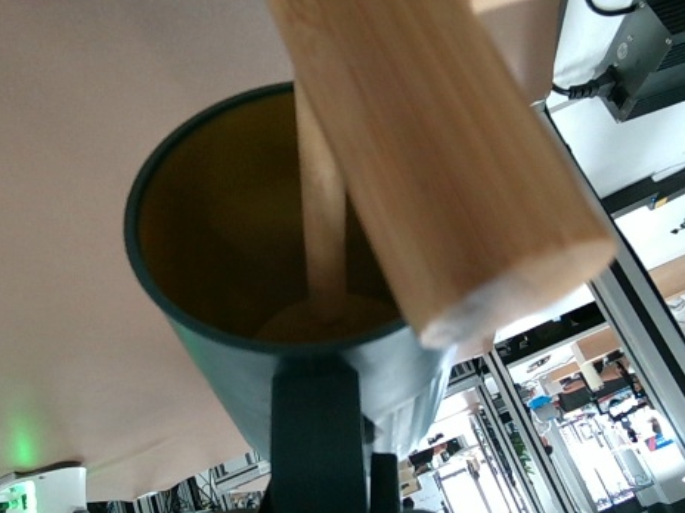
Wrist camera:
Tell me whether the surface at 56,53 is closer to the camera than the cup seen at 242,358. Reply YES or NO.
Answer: NO
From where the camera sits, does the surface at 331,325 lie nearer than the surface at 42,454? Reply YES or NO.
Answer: YES
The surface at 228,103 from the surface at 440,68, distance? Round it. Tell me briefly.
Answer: About 0.08 m, straight-line.
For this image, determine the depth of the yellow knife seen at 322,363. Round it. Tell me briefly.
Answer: I'd need a view that shows the yellow knife, and this one doesn't.
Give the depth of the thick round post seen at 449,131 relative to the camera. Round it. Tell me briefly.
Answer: Estimated at 0.06 m.
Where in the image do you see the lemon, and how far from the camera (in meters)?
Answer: I don't see the lemon anywhere in the frame.
